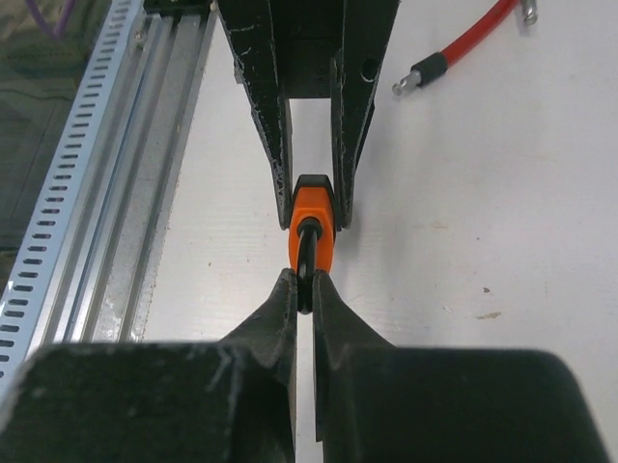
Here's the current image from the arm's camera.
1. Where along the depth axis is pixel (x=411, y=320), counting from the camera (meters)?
0.242 m.
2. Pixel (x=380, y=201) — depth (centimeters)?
27.3 cm or so.
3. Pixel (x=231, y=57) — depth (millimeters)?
Roughly 342 mm.
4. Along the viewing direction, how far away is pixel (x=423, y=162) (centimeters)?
Looks like 27.9 cm.
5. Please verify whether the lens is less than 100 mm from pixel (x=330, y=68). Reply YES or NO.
NO.
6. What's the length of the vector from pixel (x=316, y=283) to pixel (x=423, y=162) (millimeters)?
My estimate is 188 mm.
